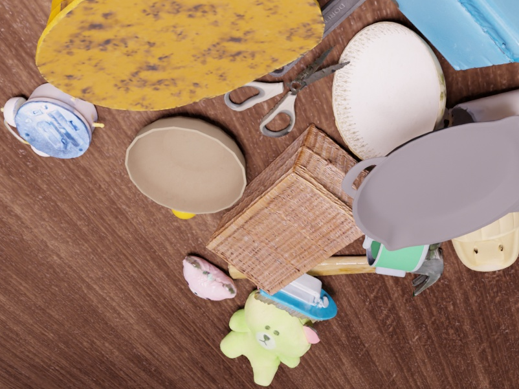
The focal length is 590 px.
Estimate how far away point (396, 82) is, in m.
0.591
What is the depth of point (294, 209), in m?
0.695
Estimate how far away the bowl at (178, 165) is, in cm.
75.5
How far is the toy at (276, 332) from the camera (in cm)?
101.8
